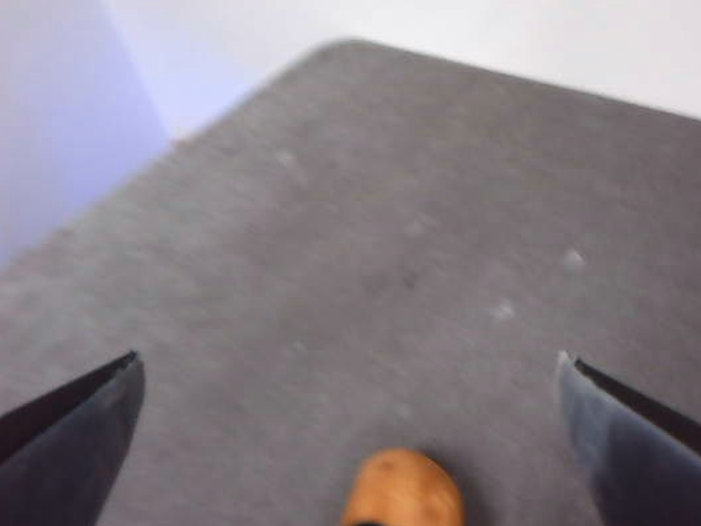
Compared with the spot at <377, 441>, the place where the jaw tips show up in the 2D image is higher.
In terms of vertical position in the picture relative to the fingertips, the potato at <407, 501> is further down.
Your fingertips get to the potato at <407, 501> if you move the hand 23 millimeters to the right, 150 millimeters down and 117 millimeters forward.
